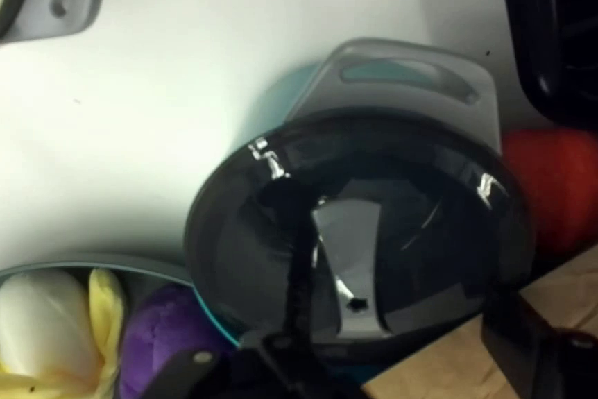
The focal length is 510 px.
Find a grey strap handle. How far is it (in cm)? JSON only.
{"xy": [457, 102], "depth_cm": 13.3}
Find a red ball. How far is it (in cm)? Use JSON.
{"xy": [559, 159], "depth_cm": 18.7}
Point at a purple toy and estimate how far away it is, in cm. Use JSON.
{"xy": [171, 327], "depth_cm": 22.1}
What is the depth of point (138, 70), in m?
0.22
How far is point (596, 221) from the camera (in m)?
0.19
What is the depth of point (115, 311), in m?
0.25
